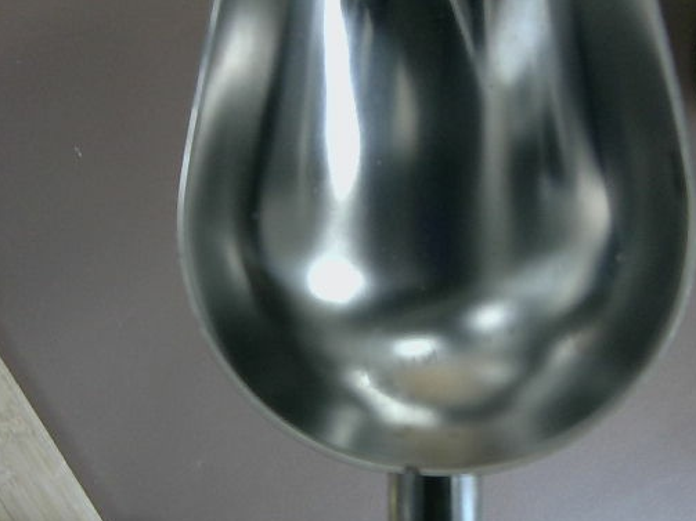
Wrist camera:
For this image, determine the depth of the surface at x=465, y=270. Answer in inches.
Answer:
5.1 inches.
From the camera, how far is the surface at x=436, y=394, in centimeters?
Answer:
11.8 centimeters.
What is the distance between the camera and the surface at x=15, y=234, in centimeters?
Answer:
35.2 centimeters.
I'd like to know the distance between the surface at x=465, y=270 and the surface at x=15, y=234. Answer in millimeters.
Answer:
302 millimeters.
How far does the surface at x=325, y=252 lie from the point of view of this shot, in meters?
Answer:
0.128 meters.
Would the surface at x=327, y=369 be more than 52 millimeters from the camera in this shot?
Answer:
Yep.
